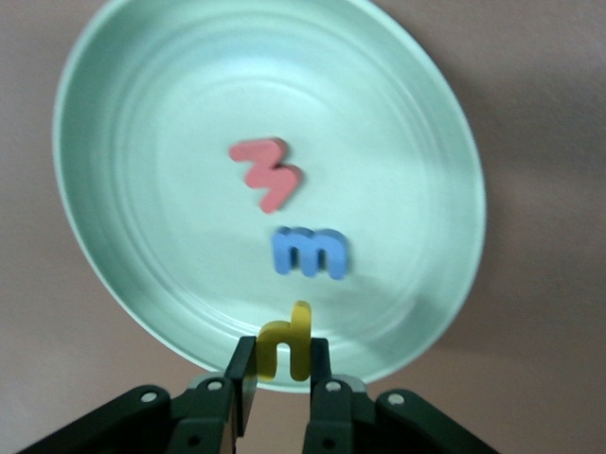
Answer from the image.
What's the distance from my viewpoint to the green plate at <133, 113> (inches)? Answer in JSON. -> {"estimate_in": 6.9}
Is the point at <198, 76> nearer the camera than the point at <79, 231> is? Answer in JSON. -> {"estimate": true}
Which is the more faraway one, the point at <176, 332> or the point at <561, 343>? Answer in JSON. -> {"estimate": "point at <176, 332>"}
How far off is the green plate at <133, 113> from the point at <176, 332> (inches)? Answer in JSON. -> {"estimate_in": 4.9}
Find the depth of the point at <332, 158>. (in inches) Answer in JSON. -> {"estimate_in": 6.4}
